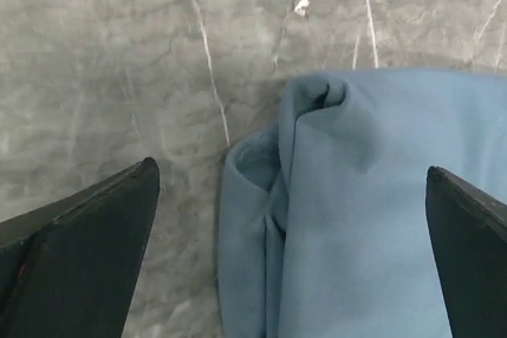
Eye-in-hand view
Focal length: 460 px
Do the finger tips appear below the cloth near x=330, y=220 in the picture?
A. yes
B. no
B
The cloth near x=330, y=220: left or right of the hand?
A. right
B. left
A
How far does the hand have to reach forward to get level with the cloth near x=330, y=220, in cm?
1.5 centimetres.
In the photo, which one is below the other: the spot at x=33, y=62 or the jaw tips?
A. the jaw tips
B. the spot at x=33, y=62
A
